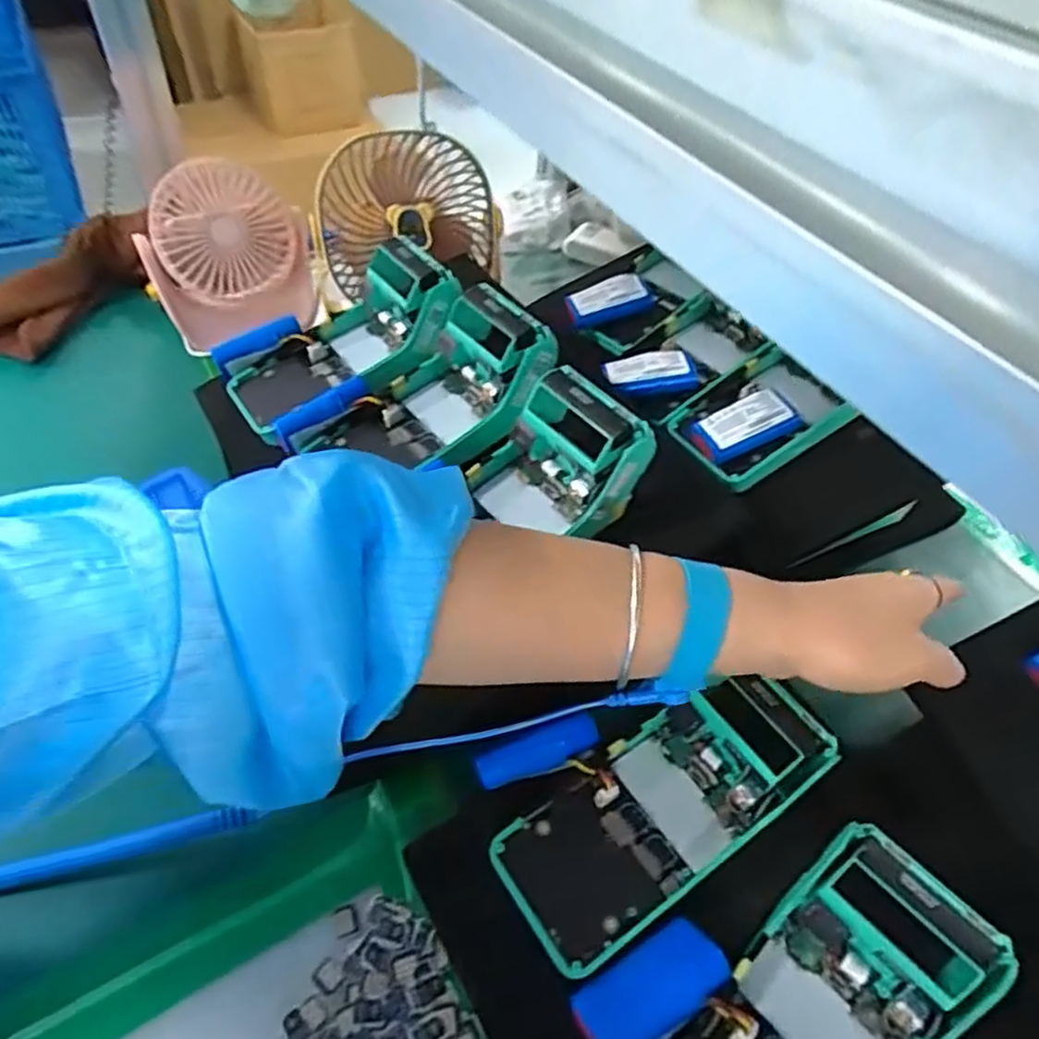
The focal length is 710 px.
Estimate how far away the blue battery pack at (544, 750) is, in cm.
37.9
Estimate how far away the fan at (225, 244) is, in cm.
60.7
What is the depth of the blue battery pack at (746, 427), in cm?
49.1
